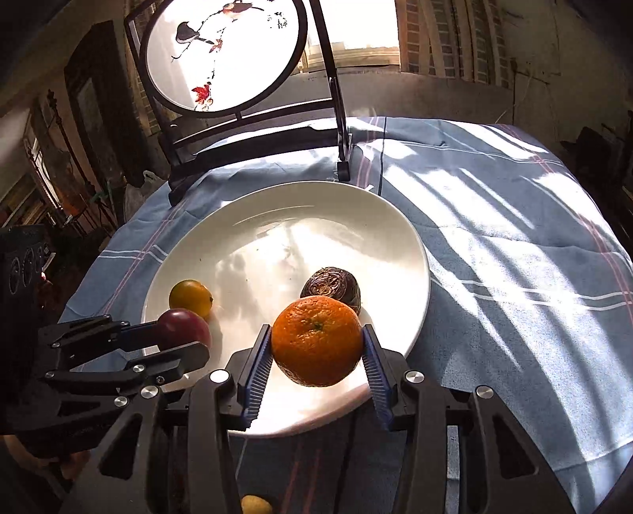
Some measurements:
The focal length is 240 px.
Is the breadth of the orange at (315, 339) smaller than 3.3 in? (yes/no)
Yes.
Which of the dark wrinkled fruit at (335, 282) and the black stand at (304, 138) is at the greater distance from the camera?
The black stand.
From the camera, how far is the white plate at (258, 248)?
10.0 in.
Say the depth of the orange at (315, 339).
3.9 in.
